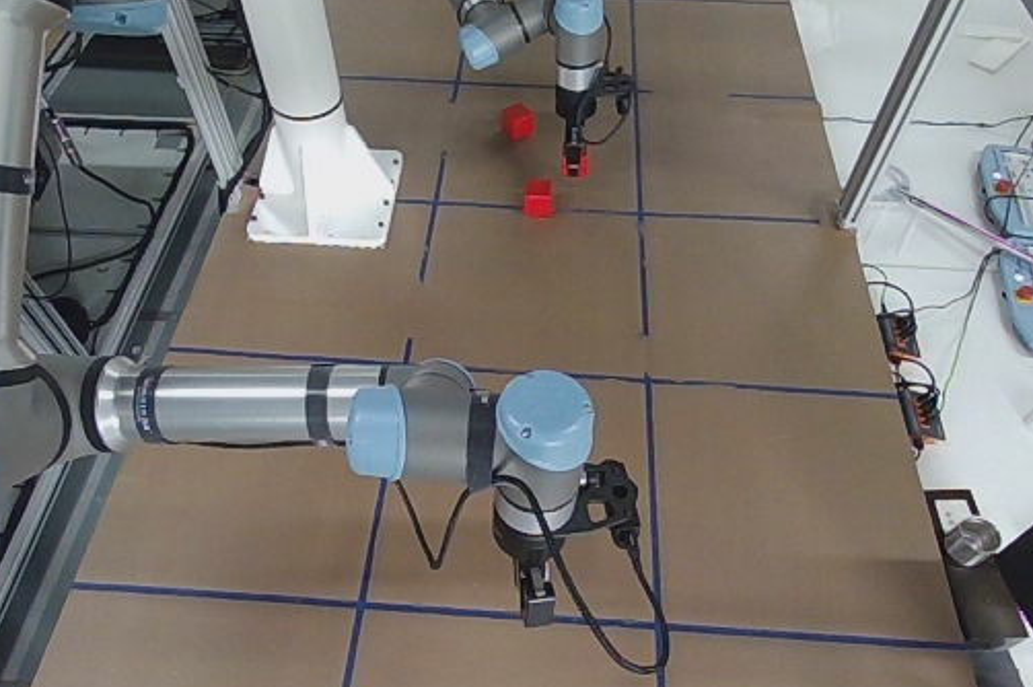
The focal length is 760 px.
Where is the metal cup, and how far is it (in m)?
(968, 544), 1.085 m
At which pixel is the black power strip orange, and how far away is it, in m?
(898, 330), 1.387 m
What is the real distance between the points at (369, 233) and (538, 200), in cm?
32.1
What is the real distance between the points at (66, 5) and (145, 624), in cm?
75.5
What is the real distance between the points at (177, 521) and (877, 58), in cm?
196.4
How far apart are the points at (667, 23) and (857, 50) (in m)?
0.530
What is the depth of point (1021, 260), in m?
1.494
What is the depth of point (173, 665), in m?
0.978
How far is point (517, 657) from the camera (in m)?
0.984
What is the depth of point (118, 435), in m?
0.728
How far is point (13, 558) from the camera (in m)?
1.829
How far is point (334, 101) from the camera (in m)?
1.278
